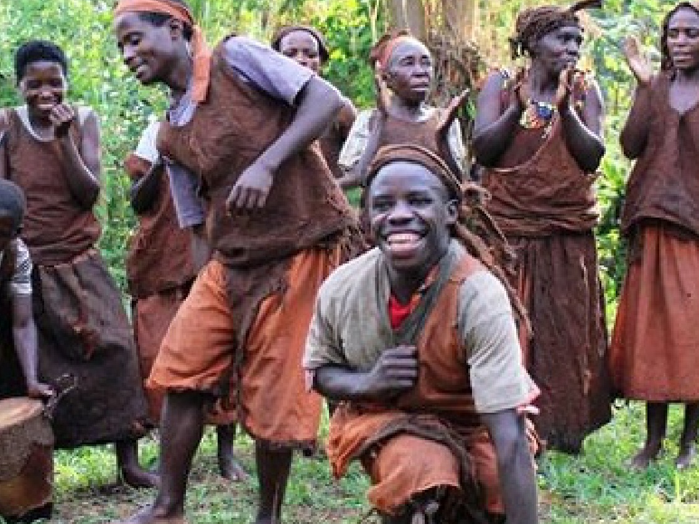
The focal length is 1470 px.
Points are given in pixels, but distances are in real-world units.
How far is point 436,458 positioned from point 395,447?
114 mm

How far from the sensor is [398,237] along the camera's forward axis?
11.8 feet

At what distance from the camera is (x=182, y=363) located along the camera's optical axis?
437 centimetres

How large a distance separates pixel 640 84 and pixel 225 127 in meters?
2.34

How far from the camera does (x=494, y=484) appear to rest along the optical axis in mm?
3649

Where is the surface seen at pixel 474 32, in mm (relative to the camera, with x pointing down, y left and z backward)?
(-1416, -772, -9144)

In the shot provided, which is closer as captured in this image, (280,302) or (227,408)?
(280,302)

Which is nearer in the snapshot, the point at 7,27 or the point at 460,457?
the point at 460,457

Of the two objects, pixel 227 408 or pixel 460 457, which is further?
pixel 227 408

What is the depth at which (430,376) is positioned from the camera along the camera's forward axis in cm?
366

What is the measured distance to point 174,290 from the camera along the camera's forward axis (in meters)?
6.08

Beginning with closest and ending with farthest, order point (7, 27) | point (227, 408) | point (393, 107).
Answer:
point (227, 408) → point (393, 107) → point (7, 27)

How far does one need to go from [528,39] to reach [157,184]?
158 centimetres

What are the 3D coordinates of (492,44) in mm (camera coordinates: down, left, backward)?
(-1345, -880, -9159)

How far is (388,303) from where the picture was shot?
3.71 meters

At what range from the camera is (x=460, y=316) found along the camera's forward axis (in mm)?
3568

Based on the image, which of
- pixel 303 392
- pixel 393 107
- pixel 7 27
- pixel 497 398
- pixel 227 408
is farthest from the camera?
pixel 7 27

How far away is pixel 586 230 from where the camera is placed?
6.01m

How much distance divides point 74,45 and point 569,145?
3.35m

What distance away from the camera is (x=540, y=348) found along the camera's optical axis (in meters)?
5.97

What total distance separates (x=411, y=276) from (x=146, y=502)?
2.32m

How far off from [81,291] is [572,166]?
2.01 metres

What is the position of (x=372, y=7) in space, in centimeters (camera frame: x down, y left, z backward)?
(-172, -16, -993)
